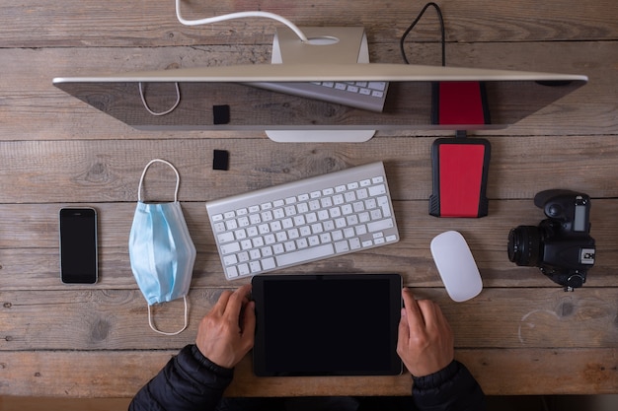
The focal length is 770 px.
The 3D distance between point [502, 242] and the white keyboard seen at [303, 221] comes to 0.31 meters.
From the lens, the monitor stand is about 1.03 meters away.
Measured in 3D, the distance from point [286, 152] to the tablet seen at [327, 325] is 0.27 meters.
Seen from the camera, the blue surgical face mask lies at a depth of 1.15 meters.
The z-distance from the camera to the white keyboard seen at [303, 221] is 1.16 meters.
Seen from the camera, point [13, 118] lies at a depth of 1.17 meters.
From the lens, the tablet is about 1.16 meters away.
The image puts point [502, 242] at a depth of 1.17 meters.
